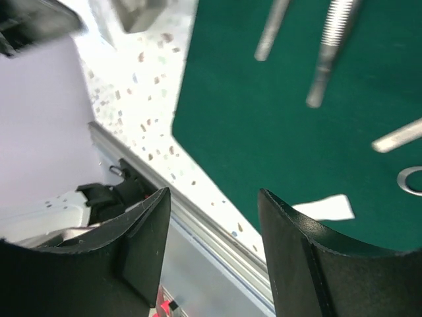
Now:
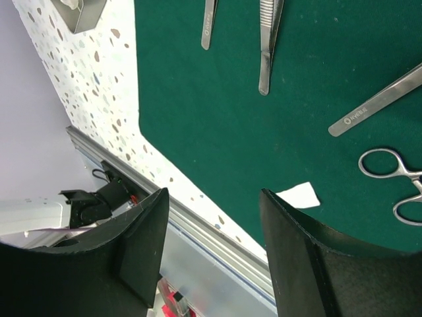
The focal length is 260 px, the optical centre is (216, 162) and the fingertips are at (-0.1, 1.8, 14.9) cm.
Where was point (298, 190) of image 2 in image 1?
[330, 202]
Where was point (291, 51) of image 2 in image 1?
[350, 70]
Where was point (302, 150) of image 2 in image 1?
[342, 163]
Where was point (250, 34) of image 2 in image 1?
[310, 51]
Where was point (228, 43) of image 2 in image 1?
[285, 58]
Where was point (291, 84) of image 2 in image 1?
[344, 100]
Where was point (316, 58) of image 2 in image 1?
[374, 78]
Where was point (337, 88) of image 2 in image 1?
[390, 108]
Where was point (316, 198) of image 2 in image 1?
[350, 211]
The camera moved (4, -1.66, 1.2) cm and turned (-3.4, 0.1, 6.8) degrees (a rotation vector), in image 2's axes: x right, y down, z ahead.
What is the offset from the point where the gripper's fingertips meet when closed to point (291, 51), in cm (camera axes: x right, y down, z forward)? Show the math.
Same point in image 1: (350, 70)
Lens distortion: small
With the camera's turn undone = (350, 70) rotated by (3.4, -0.1, -6.8) degrees = (340, 37)
Disparity in x = 340 - 291 = 49 px
Pixels from centre = 340 - 216 = 124 px
Depth = (focal length * move right - pixels from centre * move ahead) / disparity = (260 * 4 - 124 * 1.2) / 49 = (1040 - 148.8) / 49 = 891.2 / 49 = 18.2 cm
Right of the camera = (x - centre x) * depth / focal length = (291 - 216) * 18.2 / 260 = 5.2 cm
Down from the camera = (y - centre y) * depth / focal length = (51 - 162) * 18.2 / 260 = -7.8 cm
From the fingertips = (right, down, depth) - fingertips = (5.2, -7.8, 18.2) - (-0.1, 1.8, 14.9) = (5.3, -9.6, 3.3) cm
Between the fingers? no
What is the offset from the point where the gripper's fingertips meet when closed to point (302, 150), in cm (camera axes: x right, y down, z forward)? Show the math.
Same point in image 1: (342, 163)
Lens distortion: small
With the camera's turn undone = (342, 163) rotated by (3.4, -0.1, -6.8) degrees = (340, 133)
Disparity in x = 340 - 302 = 38 px
Pixels from centre = 340 - 216 = 124 px
Depth = (focal length * move right - pixels from centre * move ahead) / disparity = (260 * 4 - 124 * 1.2) / 38 = (1040 - 148.8) / 38 = 891.2 / 38 = 23.5 cm
Right of the camera = (x - centre x) * depth / focal length = (302 - 216) * 23.5 / 260 = 7.8 cm
Down from the camera = (y - centre y) * depth / focal length = (150 - 162) * 23.5 / 260 = -1.1 cm
From the fingertips = (right, down, depth) - fingertips = (7.8, -1.1, 23.5) - (-0.1, 1.8, 14.9) = (7.9, -2.9, 8.6) cm
Between the fingers? no
